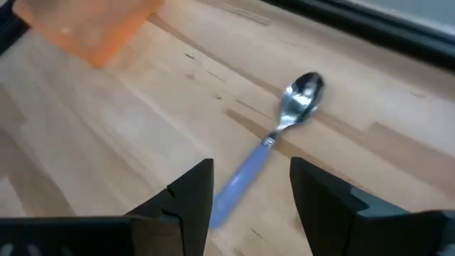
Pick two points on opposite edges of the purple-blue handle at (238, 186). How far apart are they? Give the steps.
Actual size ≈ 1.6 cm
Opposite edges: (230, 180), (244, 191)
Size in pixels = √((244 − 230)² + (191 − 180)²) = 18 px
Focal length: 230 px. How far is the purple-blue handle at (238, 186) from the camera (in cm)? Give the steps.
Distance = focal length × actual size / size in pixels = 230 × 1.6 / 18 = 20.4 cm
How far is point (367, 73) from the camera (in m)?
0.211
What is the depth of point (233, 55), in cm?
25.9
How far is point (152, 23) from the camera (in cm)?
31.4
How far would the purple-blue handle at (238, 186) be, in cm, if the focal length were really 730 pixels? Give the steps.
Distance = focal length × actual size / size in pixels = 730 × 1.6 / 18 = 64.9 cm
